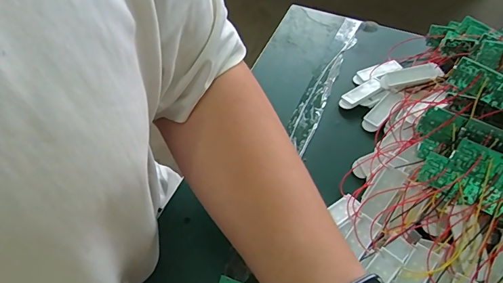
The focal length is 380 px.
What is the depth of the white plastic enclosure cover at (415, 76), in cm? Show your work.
Endpoints: (380, 85), (440, 69)
Physical size ≈ 7.0 cm
Size in pixels = √((440 - 380)² + (85 - 69)²) = 62 px
Depth = focal length × physical size / size in pixels = 380 × 7.0 / 62 = 42.9 cm
